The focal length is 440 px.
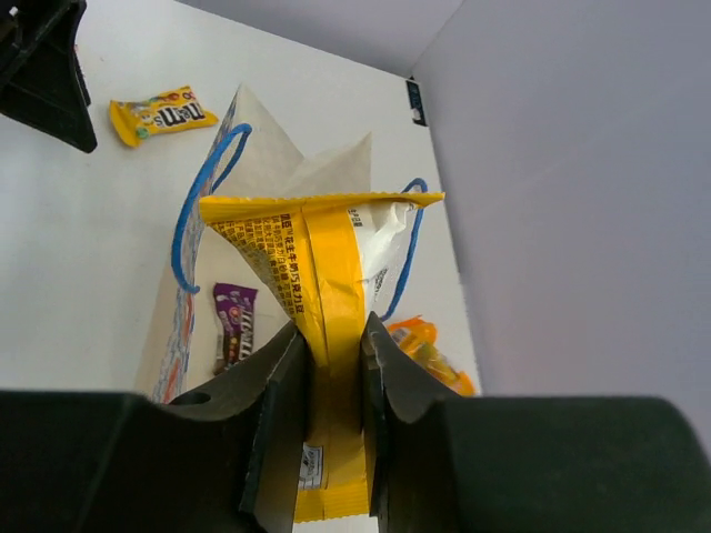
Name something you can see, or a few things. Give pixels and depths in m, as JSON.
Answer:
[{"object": "yellow packet", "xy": [314, 267], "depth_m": 0.119}, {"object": "yellow wrapper", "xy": [321, 300], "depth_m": 0.119}]

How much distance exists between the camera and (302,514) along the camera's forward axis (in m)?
0.140

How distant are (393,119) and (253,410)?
2.702 feet

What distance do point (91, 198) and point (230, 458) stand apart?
553mm

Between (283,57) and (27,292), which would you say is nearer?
(27,292)

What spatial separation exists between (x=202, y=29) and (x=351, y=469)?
753 mm

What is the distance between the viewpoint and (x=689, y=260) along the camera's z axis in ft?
1.509

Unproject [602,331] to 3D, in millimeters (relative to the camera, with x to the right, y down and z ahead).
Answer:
(308, 73, 539)

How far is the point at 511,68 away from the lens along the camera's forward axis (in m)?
0.689

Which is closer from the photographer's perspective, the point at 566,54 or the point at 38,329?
the point at 38,329

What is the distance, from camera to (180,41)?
658 millimetres

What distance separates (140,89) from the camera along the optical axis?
0.597m

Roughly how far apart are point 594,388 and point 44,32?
64.6 cm

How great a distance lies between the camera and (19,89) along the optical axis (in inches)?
12.26

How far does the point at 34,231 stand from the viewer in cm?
47.4

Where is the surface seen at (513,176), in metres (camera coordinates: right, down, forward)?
(0.247, -0.152, 0.679)

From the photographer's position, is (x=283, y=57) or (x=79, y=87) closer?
(x=79, y=87)

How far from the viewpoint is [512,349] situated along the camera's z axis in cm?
66.4
